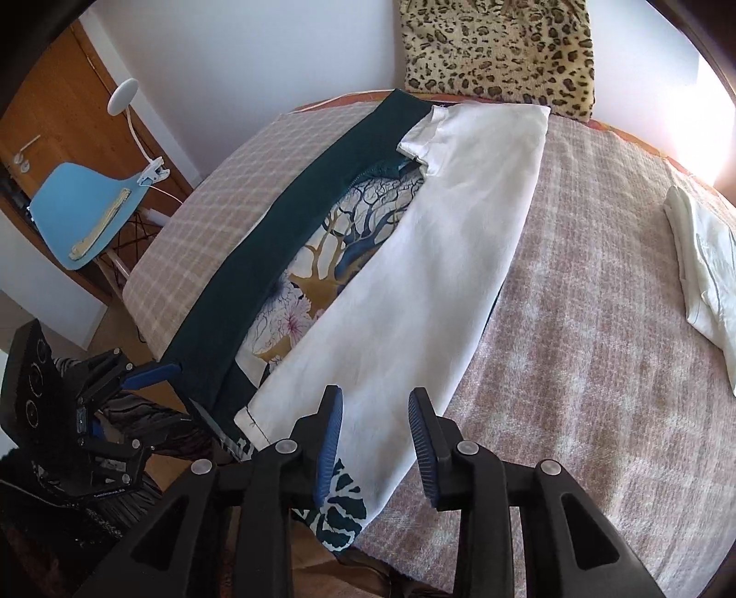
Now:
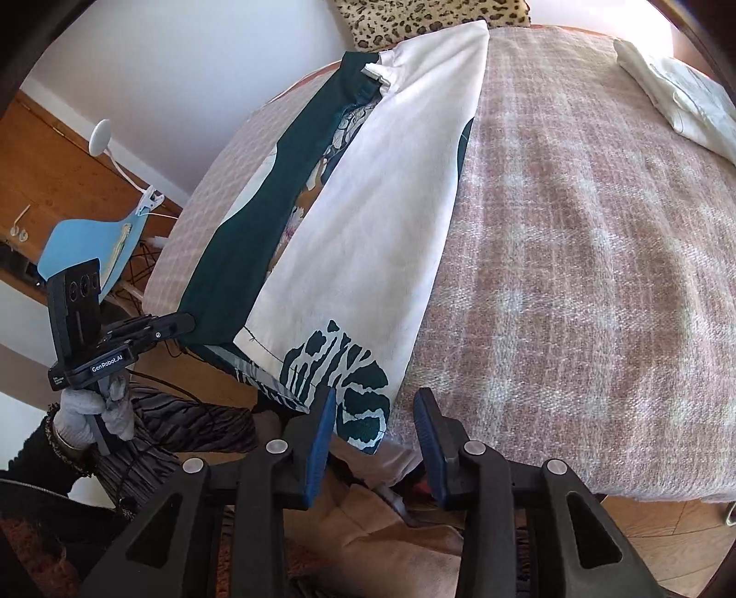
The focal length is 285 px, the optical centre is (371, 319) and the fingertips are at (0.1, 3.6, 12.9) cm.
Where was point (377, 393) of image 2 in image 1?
[355, 521]
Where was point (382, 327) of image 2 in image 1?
[372, 473]
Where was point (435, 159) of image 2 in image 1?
[463, 310]
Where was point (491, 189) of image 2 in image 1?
[494, 365]
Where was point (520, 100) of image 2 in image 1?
[556, 247]
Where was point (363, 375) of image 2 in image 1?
[348, 503]
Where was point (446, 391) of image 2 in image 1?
[403, 528]
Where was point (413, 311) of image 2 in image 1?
[400, 469]
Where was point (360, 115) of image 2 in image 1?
[391, 194]
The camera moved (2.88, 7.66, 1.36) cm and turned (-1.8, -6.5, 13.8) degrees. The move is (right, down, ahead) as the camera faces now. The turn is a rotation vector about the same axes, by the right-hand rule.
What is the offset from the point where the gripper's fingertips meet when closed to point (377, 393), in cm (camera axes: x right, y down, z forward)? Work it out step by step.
Match in image 1: (355, 521)
Lens distortion: too large to triangulate
Depth ≈ 12.5 cm
Right of the camera = (x - centre x) × depth / focal length = (377 - 371) × 12.5 / 285 = 0.3 cm
Down from the camera = (y - centre y) × depth / focal length = (393 - 319) × 12.5 / 285 = 3.2 cm
From the fingertips = (right, down, depth) - fingertips = (0.3, 3.2, 12.5) - (0.1, 3.6, 12.9) = (0.2, -0.4, -0.4) cm
Between the fingers? yes
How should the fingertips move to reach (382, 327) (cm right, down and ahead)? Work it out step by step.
Match in image 1: (372, 473)
Lens distortion: too large to triangulate
Depth ≈ 13.8 cm
Right of the camera = (x - centre x) × depth / focal length = (382 - 371) × 13.8 / 285 = 0.5 cm
Down from the camera = (y - centre y) × depth / focal length = (327 - 319) × 13.8 / 285 = 0.4 cm
From the fingertips = (right, down, depth) - fingertips = (0.5, 0.4, 13.8) - (0.1, 3.6, 12.9) = (0.4, -3.2, 0.9) cm
Between the fingers? no
